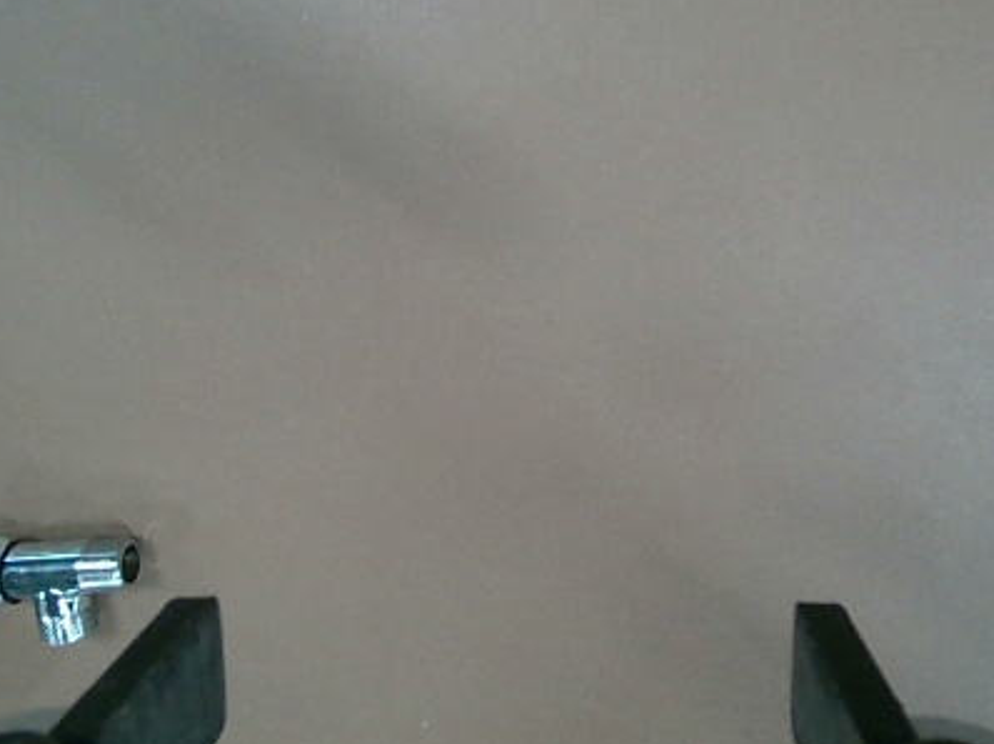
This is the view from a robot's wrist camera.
- how far the small chrome fitting at (56, 577) from gripper fingers
A rough figure will do.
- 26 cm, roughly.
